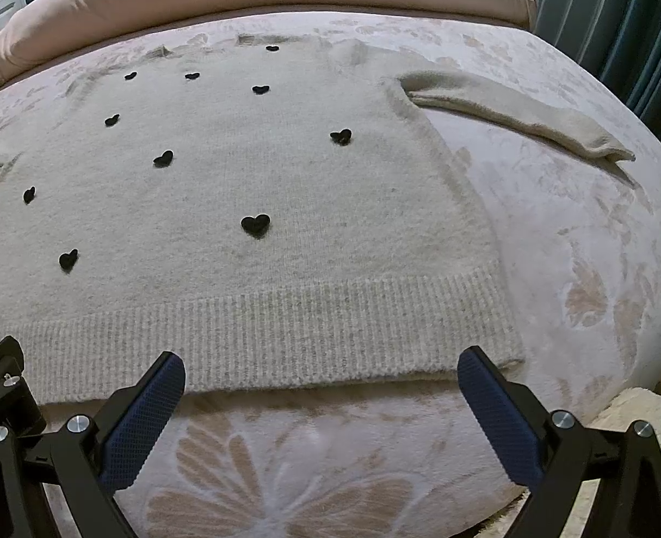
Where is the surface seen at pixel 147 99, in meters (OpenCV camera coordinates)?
(-0.232, -0.213, 0.338)

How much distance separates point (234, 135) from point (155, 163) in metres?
0.08

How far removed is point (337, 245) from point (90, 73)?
1.874ft

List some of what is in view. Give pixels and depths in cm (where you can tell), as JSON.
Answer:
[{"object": "curtain", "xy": [646, 8]}, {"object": "cream knit sweater", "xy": [233, 193], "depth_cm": 25.3}, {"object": "pale pink blanket", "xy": [591, 236], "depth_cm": 26.3}]

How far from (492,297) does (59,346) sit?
0.981 feet

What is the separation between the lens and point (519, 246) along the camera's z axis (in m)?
0.25

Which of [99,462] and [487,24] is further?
[487,24]

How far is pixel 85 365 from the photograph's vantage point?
0.17m

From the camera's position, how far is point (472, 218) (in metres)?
0.25

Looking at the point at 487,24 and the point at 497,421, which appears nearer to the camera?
the point at 497,421

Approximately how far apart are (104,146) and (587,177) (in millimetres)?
577

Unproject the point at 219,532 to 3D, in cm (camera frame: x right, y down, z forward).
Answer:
(-5.7, 14.2, 13.0)

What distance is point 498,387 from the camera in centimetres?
8.5

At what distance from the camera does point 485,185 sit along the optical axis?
284 millimetres

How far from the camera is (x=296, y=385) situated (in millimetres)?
177

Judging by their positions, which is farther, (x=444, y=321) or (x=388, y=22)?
(x=388, y=22)

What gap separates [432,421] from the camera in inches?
6.76

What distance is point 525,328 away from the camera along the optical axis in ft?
0.67
